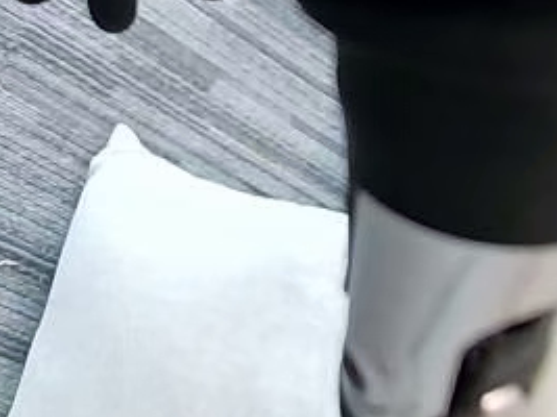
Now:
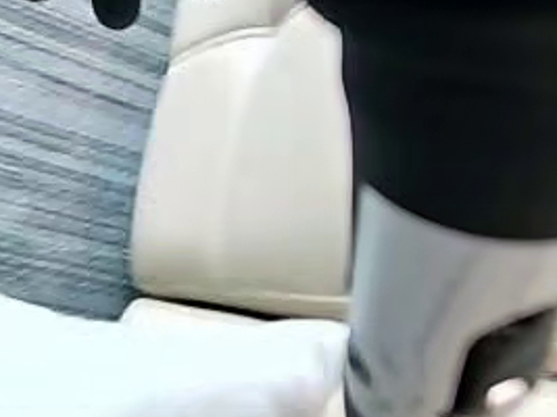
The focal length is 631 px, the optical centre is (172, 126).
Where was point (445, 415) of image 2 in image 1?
on the gripper
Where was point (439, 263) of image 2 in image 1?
on the gripper
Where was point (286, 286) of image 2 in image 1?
out of view
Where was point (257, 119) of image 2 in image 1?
hidden
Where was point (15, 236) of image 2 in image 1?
hidden
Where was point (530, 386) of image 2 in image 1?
on the gripper
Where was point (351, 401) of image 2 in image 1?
on the gripper
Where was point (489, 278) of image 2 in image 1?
on the gripper
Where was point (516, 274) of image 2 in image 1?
on the gripper
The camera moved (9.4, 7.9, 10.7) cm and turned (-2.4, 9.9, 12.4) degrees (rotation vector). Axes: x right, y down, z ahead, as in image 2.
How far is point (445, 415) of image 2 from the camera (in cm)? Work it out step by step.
In image 1: it moves with the camera, so can't triangulate
Depth by eye ≈ 8.4 cm
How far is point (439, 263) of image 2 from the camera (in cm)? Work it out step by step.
In image 1: it moves with the camera, so can't triangulate
Depth by eye ≈ 7.1 cm
